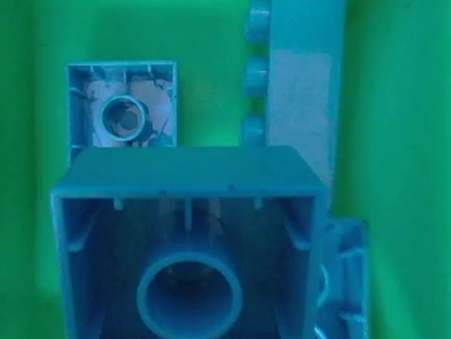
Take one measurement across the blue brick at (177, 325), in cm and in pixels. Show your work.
Real size ~ 2.9 cm
Endpoints: (66, 325), (313, 325)
Apparent size = 313 - 66 = 247 px
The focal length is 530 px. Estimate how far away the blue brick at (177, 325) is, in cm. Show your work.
Distance from the camera = focal length * real size / apparent size = 530 * 2.9 / 247 = 6.2 cm
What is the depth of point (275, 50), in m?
0.137
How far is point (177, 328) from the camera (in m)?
0.065
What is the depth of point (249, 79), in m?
0.141
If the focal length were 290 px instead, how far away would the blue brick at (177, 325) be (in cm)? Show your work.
Distance from the camera = focal length * real size / apparent size = 290 * 2.9 / 247 = 3.4 cm
